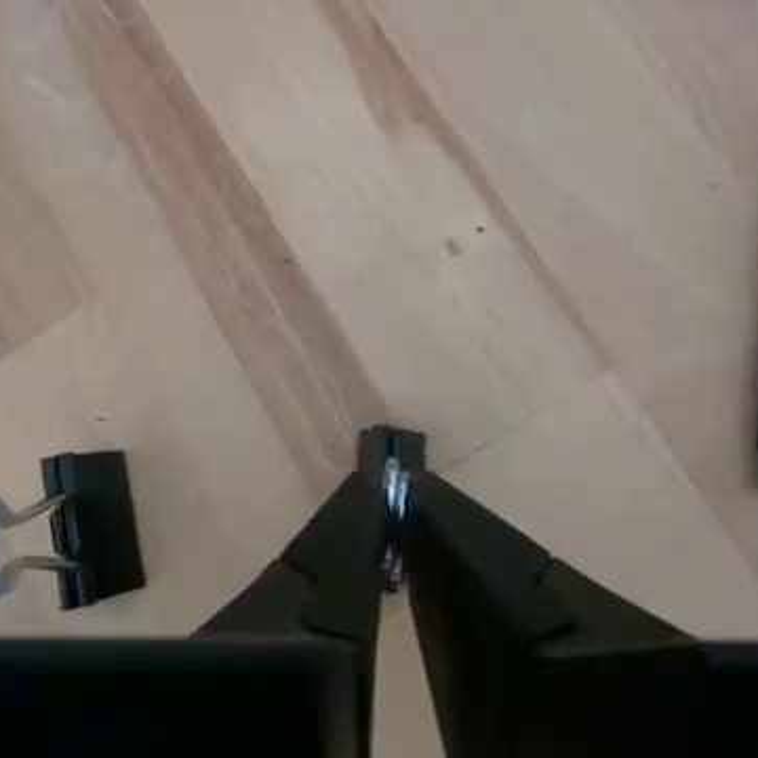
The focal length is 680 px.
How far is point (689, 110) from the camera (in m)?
0.154
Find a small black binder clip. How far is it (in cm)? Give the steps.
Location: (95, 565)
Endpoints: (42, 472), (64, 609)
Size in pixels = √((64 - 42)² + (609 - 472)²) = 139 px
Actual size ≈ 3.0 cm
Distance = focal length · actual size / size in pixels = 680 · 3.0 / 139 = 14.7 cm
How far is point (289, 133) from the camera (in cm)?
16.5
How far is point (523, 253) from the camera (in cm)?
15.5
